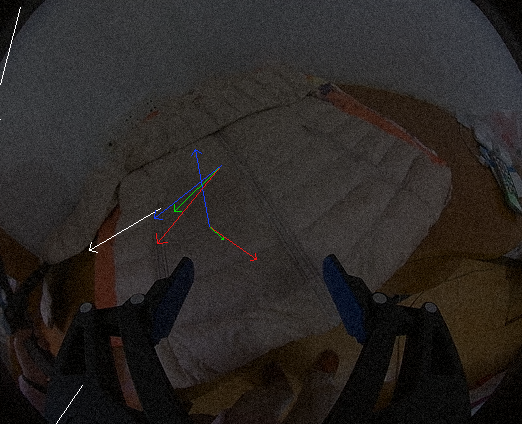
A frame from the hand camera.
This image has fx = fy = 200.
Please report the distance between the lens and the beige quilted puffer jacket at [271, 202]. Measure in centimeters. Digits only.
21.2
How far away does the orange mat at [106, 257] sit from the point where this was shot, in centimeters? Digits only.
24.0
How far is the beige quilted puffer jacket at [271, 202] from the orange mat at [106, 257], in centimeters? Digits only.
26.3
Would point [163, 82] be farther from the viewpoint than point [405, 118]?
Yes
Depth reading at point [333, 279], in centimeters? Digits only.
9.4
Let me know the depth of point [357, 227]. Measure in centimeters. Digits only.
16.7
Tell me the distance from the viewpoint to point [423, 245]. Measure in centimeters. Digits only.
15.6
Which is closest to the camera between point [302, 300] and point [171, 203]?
point [302, 300]
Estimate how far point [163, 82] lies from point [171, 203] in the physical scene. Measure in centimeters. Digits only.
53.1
